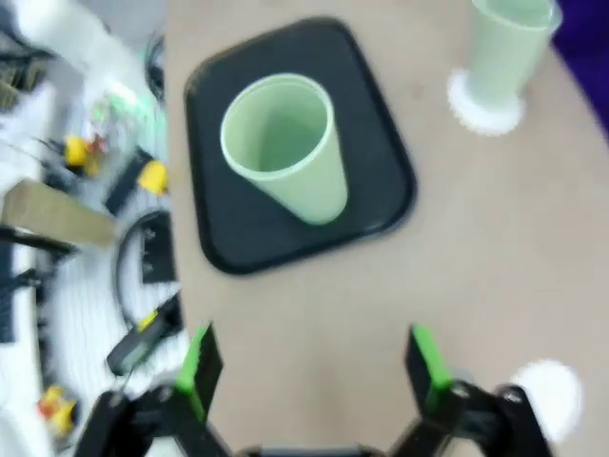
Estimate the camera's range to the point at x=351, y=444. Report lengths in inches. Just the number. 12.6
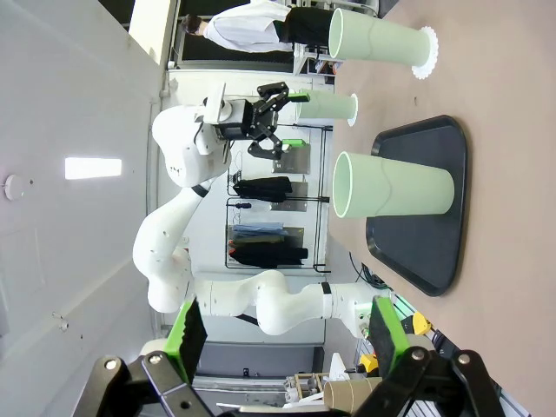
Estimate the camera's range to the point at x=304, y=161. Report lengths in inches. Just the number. 163.1
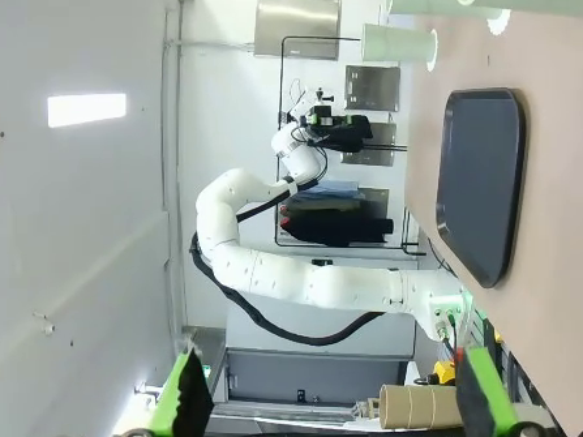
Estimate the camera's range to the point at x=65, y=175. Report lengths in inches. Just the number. 107.4
